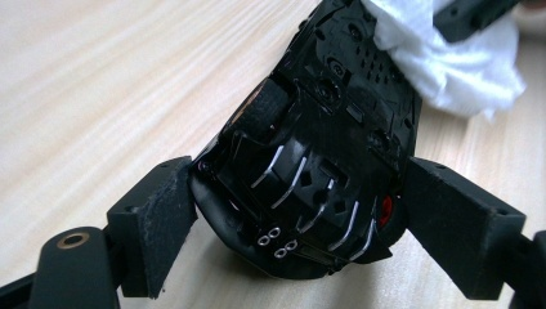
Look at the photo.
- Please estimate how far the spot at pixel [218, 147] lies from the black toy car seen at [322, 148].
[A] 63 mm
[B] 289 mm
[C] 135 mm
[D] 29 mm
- [D] 29 mm
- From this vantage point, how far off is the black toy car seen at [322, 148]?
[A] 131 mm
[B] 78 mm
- [B] 78 mm
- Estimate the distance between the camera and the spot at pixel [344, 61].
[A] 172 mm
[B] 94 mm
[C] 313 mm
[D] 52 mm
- [B] 94 mm
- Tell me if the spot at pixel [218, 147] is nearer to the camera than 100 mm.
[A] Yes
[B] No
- [A] Yes
